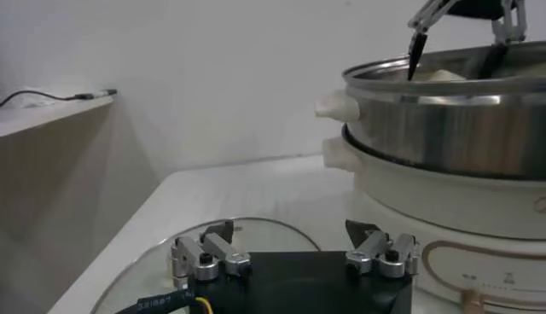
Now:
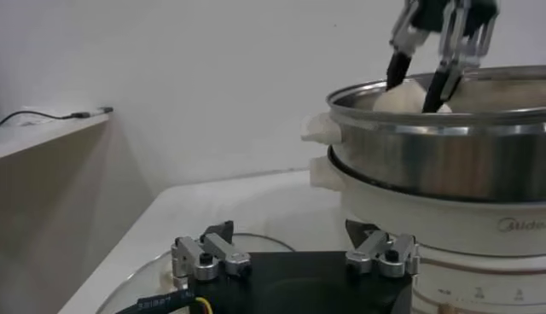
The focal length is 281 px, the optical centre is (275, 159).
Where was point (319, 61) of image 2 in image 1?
[330, 41]
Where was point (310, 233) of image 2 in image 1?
[320, 218]
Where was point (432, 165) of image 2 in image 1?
[461, 139]
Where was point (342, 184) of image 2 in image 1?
[358, 163]
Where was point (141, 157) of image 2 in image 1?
[145, 141]
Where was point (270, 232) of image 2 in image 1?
[279, 217]
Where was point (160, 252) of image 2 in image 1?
[165, 236]
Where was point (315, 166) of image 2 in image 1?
[328, 147]
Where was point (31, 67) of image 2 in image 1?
[33, 48]
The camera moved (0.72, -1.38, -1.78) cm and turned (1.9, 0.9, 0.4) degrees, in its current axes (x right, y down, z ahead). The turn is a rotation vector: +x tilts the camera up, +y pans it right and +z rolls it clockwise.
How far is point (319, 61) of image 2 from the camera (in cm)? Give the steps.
In image 1: (330, 41)
Lens distortion: small
Without the rotation = (330, 41) rotated by (-1.9, -0.9, -0.4) degrees = (324, 52)
Shift in y = 52 - 61 = -9 px, too small to triangulate
Depth by eye ≈ 62.6 cm
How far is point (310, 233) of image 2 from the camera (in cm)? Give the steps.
In image 1: (320, 218)
Lens distortion: small
Without the rotation = (320, 218) rotated by (-1.9, -0.9, -0.4) degrees = (316, 227)
Shift in x = 316 - 310 = 6 px, too small to triangulate
Depth by eye ≈ 46.1 cm
